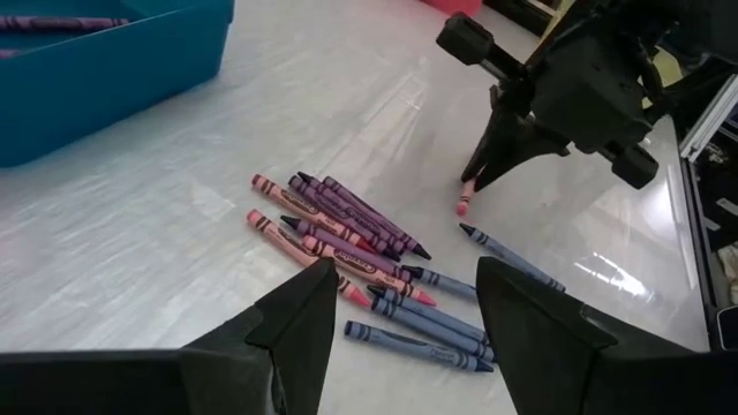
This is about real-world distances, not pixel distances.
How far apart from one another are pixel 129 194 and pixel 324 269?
6.81 inches

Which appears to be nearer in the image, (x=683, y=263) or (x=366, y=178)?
(x=366, y=178)

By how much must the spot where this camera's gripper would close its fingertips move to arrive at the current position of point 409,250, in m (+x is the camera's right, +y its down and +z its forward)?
(0.015, 0.007, 0.140)

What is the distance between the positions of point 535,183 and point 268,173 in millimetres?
249

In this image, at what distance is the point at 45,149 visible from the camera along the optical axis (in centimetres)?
20.5

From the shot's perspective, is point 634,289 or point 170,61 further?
point 634,289

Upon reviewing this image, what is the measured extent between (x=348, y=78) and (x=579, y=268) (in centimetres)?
26.5

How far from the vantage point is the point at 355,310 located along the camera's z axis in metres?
0.22

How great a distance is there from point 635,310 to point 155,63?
39.3cm

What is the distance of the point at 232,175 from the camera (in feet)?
0.80

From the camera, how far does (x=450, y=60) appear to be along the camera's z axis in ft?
1.50

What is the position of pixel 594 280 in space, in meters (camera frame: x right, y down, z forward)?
(0.180, 0.056, 0.301)

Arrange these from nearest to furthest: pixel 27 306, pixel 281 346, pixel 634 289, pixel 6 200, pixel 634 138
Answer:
1. pixel 281 346
2. pixel 27 306
3. pixel 6 200
4. pixel 634 138
5. pixel 634 289

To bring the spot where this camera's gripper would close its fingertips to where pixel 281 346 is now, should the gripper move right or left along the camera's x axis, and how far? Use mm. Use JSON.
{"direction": "left", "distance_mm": 25}

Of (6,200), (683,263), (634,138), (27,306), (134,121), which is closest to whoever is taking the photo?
(27,306)

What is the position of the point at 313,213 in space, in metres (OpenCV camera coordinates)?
(-0.038, 0.001, 0.239)

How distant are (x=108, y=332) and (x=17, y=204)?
8.5 centimetres

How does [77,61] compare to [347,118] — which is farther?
[347,118]

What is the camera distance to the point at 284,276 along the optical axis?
21.5 centimetres

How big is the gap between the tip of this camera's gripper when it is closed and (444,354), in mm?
124

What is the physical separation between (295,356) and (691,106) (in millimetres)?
713

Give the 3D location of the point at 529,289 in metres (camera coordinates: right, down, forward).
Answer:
(0.035, 0.017, 0.082)

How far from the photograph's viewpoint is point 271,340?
0.203 feet

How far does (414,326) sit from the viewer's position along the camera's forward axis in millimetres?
217

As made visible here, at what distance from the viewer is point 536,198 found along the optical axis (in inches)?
13.46

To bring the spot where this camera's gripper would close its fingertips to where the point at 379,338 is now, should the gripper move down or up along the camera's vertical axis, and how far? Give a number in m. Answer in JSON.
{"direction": "down", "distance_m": 0.050}

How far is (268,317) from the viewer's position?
7.0 centimetres
